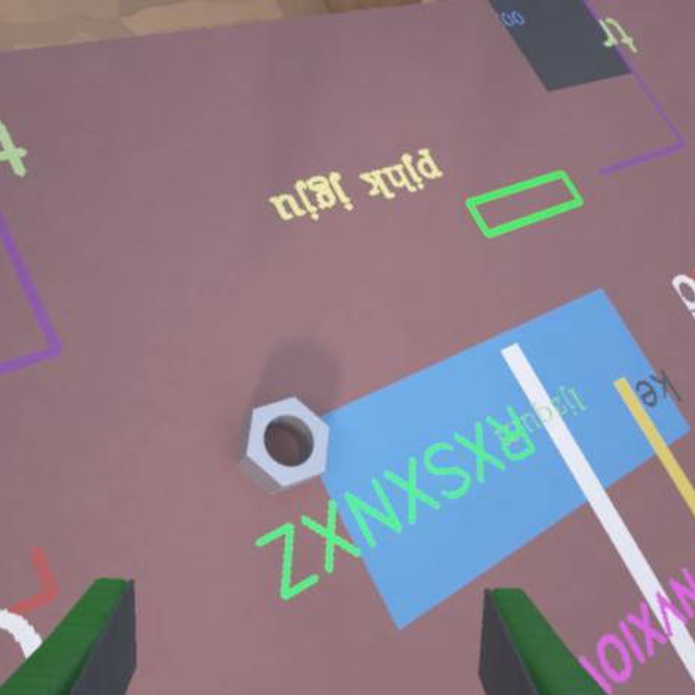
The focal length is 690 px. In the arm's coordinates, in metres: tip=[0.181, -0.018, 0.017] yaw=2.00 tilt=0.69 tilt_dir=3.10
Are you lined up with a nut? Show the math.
Nut: pixel (299, 429)
Going straight down, the gripper lands at: (205, 637)
Gap right in the image ≈ 0.024 m
Gap up in the image ≈ 0.064 m
Image right, in the arm's axes = (cos(yaw), sin(yaw)) = (cos(2.00), sin(2.00)) = (-0.416, 0.909)
Image up, in the arm's axes = (-sin(yaw), cos(yaw)) = (-0.909, -0.416)
Move = gap right × image right + gap up × image up = 0.024 × (-0.416, 0.909) + 0.064 × (-0.909, -0.416) = (-0.068, -0.005) m
Goal = tip + move = (0.181, -0.018) + (-0.068, -0.005) = (0.113, -0.023) m
Distance to move = √((-0.068)² + (-0.005)²) = 0.068 m
Lined up (within 0.02 m)? 0.068 ≥ 0.02, so no
